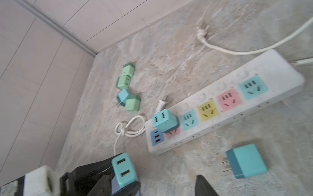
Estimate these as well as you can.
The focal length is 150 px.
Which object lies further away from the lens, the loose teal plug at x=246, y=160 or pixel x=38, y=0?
pixel x=38, y=0

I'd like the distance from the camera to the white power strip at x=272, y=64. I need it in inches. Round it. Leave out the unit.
11

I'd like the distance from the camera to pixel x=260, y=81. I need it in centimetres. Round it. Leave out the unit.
27

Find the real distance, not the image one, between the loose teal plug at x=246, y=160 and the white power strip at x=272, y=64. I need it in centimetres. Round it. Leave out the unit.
16

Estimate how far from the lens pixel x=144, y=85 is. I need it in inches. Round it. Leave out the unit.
20

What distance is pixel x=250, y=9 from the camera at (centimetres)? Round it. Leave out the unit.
37

